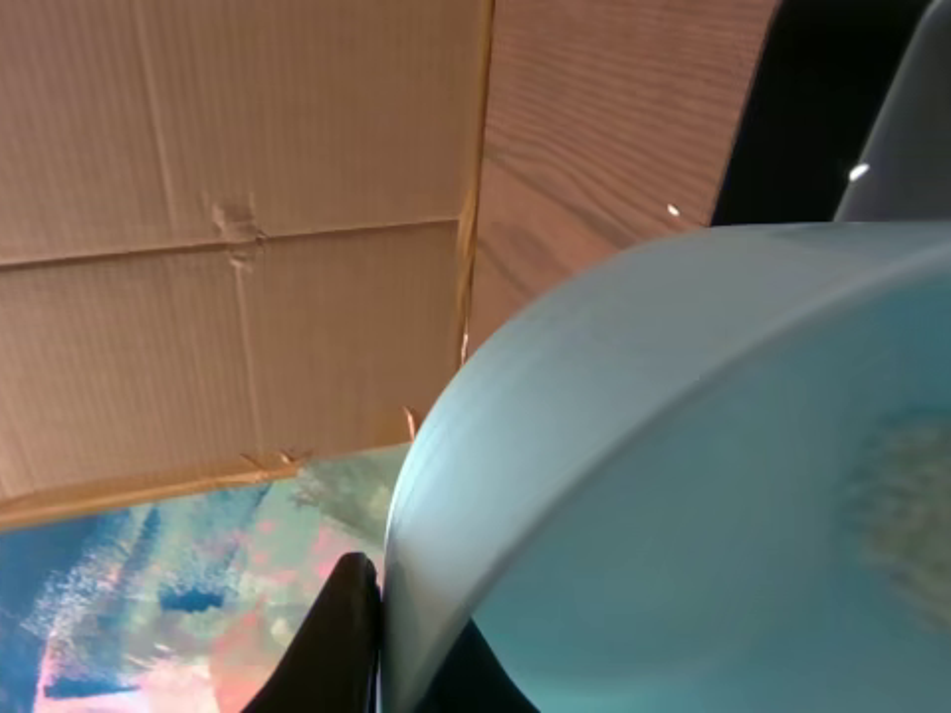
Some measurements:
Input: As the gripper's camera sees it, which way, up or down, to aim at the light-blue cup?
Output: down
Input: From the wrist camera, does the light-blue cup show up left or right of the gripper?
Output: right
